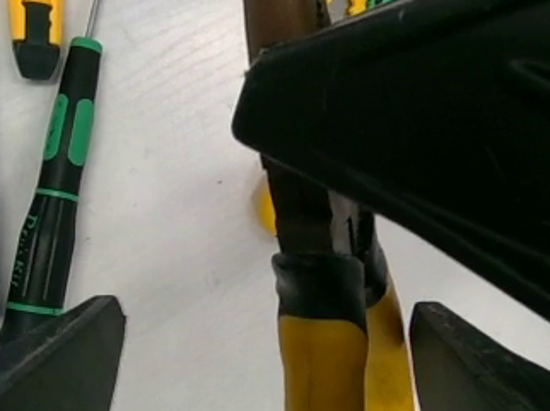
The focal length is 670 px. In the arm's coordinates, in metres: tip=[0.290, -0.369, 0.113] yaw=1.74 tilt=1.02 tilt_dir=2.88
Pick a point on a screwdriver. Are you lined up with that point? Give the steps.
Screwdriver: pixel (46, 243)
Going straight down, the gripper lands at: (267, 313)
Gap right in the picture ≈ -0.030 m
Gap up in the picture ≈ 0.015 m
Picture right, in the arm's axes = (cos(yaw), sin(yaw)) = (cos(1.74), sin(1.74)) = (-0.168, 0.986)
Picture up, in the arm's axes = (-sin(yaw), cos(yaw)) = (-0.986, -0.168)
Move = gap right × picture right + gap up × picture up = -0.030 × (-0.168, 0.986) + 0.015 × (-0.986, -0.168) = (-0.010, -0.032) m
New position = tip + move = (0.290, -0.369) + (-0.010, -0.032) = (0.280, -0.401) m
Length of the move = √((-0.010)² + (-0.032)²) = 0.034 m
Lined up (within 0.02 m)? 0.034 ≥ 0.02, so no
